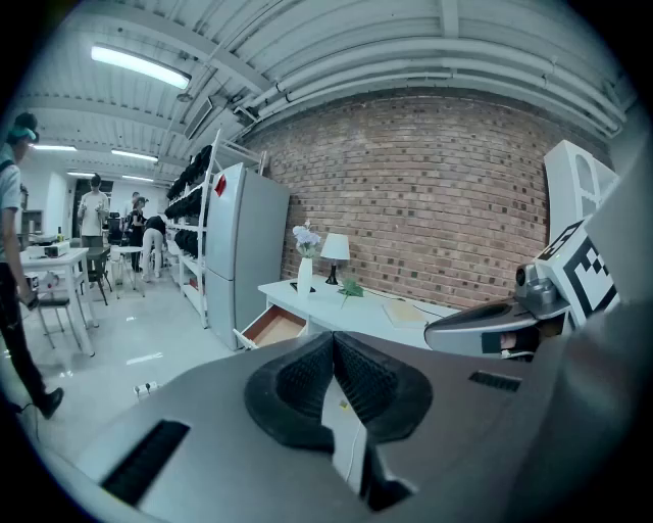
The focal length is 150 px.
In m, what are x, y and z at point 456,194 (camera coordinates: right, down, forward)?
(0.877, -0.447, 0.828)

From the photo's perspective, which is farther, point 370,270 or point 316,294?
point 370,270

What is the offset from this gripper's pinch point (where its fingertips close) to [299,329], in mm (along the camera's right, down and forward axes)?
(-181, 364, 761)

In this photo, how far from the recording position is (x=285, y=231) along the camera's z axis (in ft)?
5.04

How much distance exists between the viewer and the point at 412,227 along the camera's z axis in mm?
990

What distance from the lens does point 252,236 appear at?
3.744 feet

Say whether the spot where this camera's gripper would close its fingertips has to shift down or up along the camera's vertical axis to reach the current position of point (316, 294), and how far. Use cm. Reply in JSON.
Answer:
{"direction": "down", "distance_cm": 14.8}

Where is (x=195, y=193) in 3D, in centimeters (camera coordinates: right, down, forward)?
(-122.7, -61.4, 109.9)

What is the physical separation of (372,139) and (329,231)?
872mm

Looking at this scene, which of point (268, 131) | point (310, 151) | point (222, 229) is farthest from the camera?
point (268, 131)

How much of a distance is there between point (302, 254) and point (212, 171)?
1552mm

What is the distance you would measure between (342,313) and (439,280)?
2.413 feet

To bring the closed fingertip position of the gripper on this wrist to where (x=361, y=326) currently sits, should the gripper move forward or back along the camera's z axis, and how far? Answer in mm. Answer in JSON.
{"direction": "forward", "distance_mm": 492}

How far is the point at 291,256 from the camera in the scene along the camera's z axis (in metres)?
1.51

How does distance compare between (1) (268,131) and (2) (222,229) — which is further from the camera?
(1) (268,131)

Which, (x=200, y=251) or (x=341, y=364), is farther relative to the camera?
(x=200, y=251)

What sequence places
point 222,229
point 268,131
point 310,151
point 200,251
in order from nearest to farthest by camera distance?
point 222,229
point 200,251
point 310,151
point 268,131

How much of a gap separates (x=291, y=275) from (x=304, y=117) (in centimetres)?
176.9

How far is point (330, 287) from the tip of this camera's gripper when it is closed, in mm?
962

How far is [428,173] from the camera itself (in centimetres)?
90.3

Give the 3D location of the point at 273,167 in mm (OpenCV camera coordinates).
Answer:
(-638, -1094, 1601)

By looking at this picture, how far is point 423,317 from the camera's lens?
63.9 centimetres

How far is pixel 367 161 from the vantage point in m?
1.10

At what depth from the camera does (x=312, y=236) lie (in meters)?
0.71

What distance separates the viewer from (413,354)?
6.5 cm

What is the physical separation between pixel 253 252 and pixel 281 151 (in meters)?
1.26

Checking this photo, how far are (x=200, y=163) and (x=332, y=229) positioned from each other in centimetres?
151.5
